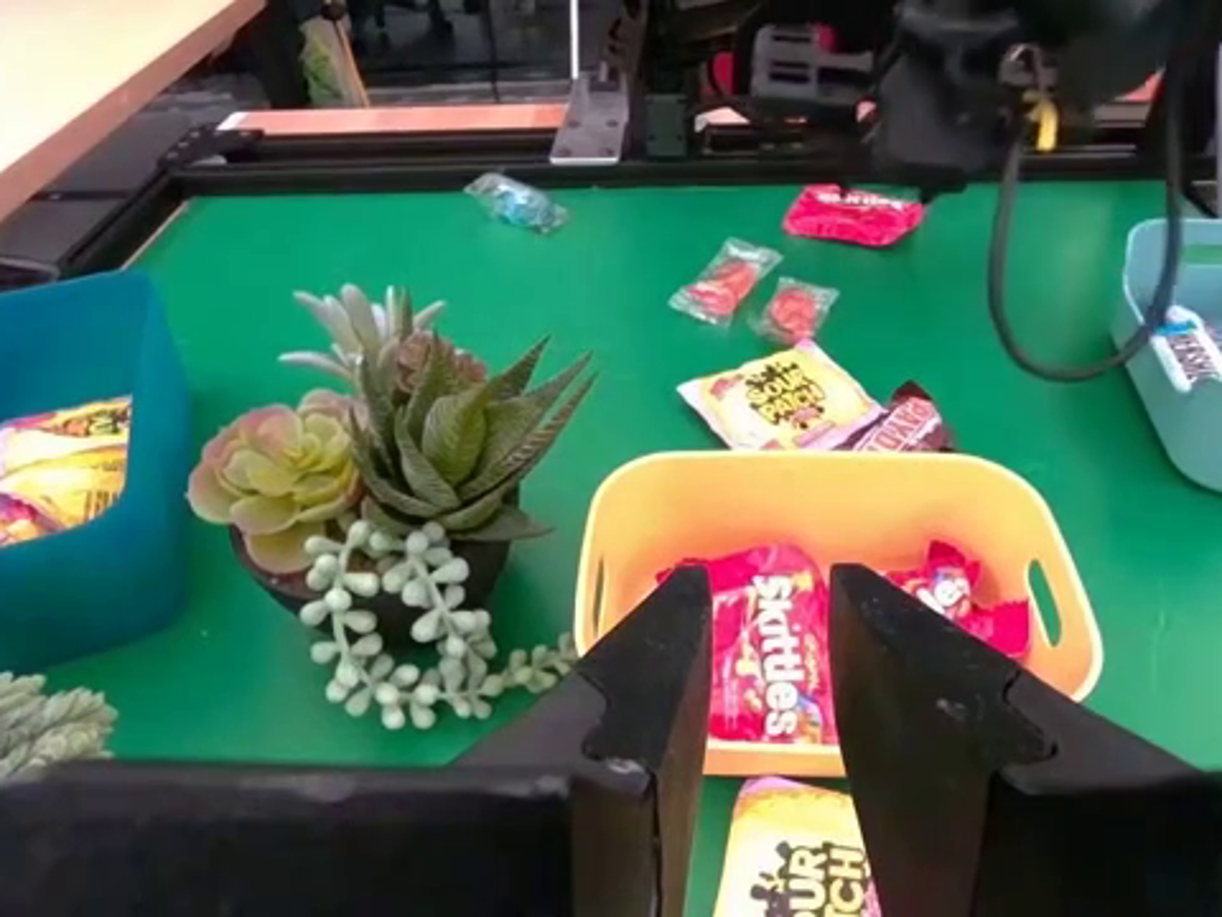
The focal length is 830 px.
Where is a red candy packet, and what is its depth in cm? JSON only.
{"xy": [836, 215], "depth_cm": 54.2}
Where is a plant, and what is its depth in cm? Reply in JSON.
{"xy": [276, 485], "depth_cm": 27.0}
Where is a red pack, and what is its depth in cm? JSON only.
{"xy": [772, 673], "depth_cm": 27.5}
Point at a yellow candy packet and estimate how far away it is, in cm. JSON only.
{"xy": [785, 403], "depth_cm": 39.9}
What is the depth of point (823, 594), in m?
0.30
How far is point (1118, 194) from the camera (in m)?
0.57
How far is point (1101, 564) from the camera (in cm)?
33.5
